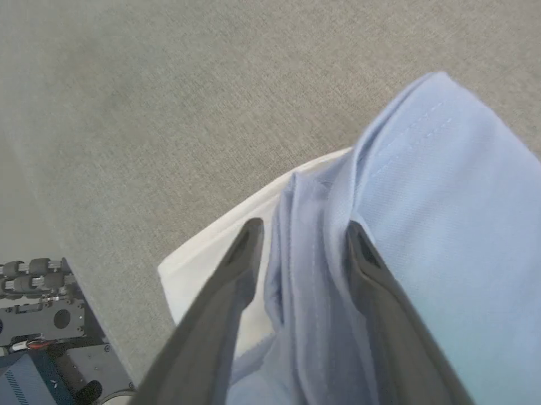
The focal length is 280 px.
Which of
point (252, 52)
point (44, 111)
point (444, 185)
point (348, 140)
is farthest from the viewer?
point (44, 111)

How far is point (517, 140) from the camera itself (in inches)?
5.37

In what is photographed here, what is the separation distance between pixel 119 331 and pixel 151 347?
0.023m

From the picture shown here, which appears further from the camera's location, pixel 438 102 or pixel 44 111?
pixel 44 111

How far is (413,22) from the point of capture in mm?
168

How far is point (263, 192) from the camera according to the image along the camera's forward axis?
0.511ft

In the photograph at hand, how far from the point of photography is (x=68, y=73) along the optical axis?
8.30 inches

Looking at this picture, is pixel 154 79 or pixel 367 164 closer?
pixel 367 164

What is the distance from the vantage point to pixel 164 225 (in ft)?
0.536

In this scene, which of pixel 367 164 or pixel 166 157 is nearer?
pixel 367 164

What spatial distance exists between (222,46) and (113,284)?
0.539 ft

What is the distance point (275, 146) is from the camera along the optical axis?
0.529 feet

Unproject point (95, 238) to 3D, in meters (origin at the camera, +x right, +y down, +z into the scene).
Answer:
(-0.107, 0.022, 0.177)

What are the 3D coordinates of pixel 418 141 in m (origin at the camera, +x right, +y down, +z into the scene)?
(0.079, -0.033, 0.142)

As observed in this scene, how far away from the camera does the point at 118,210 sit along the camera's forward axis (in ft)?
0.571

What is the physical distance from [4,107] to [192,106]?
0.543 ft

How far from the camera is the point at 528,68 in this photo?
0.149m

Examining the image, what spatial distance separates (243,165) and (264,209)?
0.098ft

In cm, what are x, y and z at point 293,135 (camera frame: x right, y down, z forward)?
(1.4, -3.9, 16.1)

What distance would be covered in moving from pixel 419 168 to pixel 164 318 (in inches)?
6.27

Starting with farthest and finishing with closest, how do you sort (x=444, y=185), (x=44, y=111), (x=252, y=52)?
(x=44, y=111)
(x=252, y=52)
(x=444, y=185)

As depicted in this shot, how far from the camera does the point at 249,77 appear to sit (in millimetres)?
175

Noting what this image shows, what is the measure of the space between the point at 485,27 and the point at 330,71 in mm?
104
